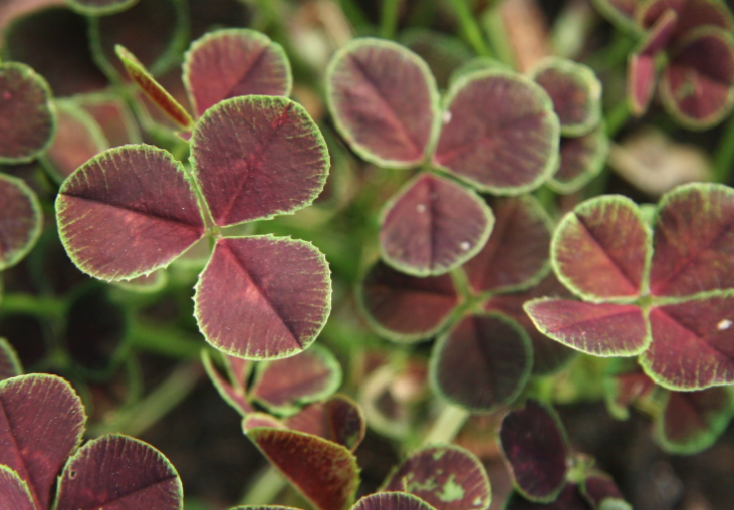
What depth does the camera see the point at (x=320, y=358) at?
122 mm

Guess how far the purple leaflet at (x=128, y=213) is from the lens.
101 mm

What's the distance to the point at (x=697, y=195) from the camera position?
110 mm

